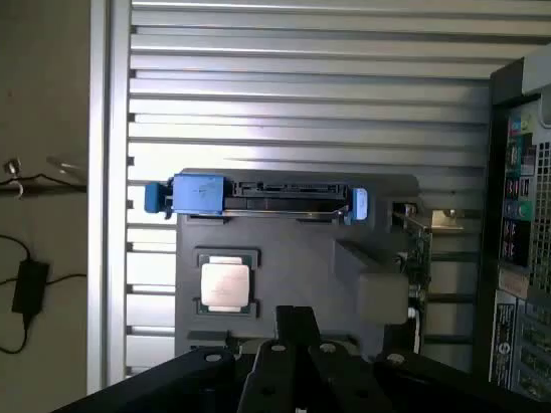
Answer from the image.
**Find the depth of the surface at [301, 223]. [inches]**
I'd say 14.0 in.

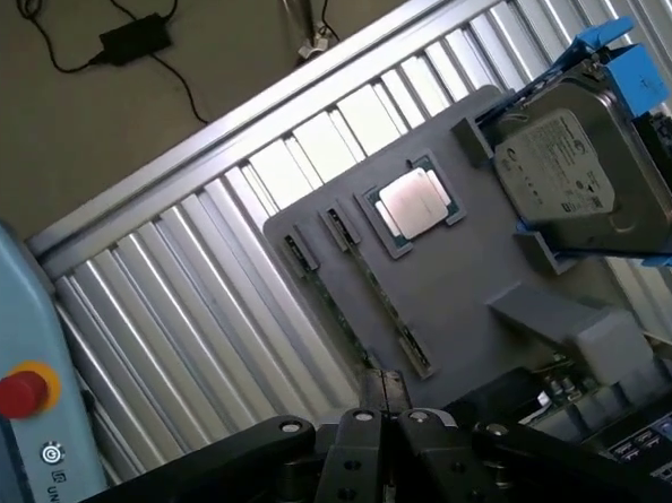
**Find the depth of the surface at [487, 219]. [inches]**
I'd say 13.1 in.

